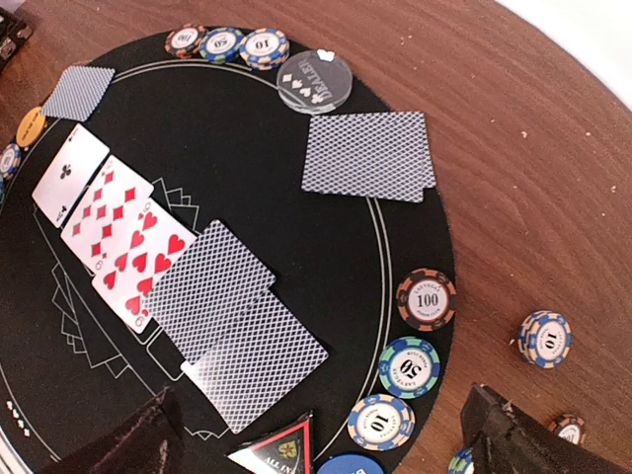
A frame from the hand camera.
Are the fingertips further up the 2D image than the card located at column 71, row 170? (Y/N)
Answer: N.
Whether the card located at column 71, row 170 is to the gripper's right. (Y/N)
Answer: N
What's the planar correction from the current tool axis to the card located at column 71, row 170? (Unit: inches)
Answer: It's 8.9 inches left and 1.7 inches up.
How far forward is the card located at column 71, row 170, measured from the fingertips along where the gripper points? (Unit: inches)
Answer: 7.1 inches more.
